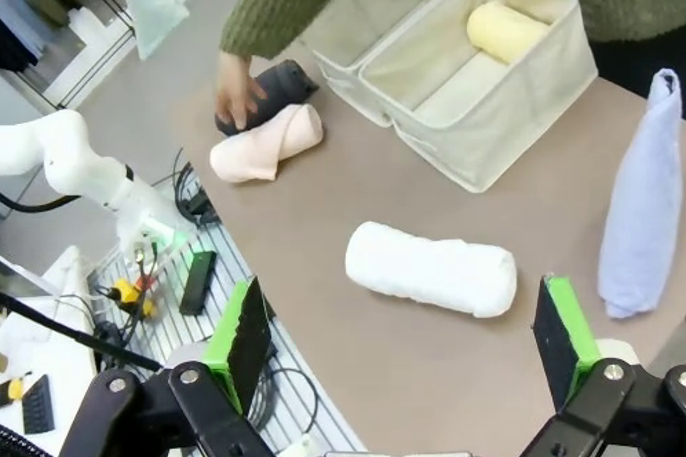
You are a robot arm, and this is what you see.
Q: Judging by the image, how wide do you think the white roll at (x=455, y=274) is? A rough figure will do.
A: 75 millimeters.
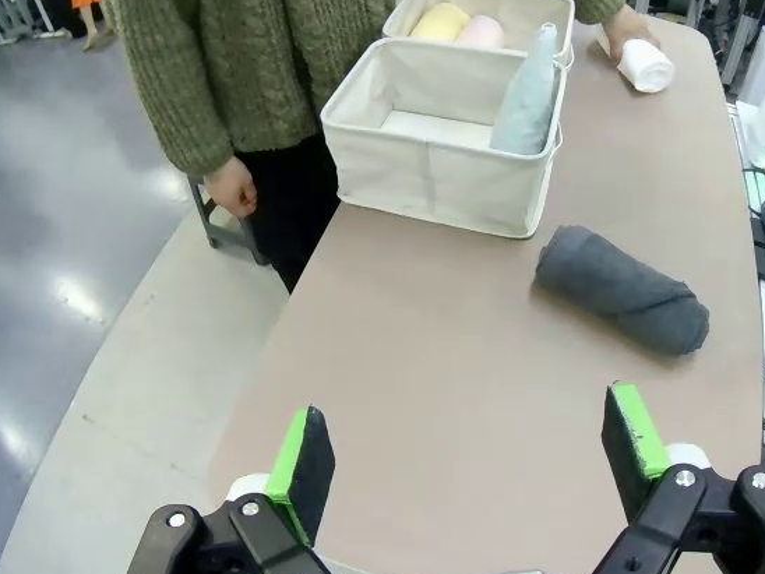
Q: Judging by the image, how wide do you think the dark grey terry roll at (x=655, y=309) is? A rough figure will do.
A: 73 millimeters.
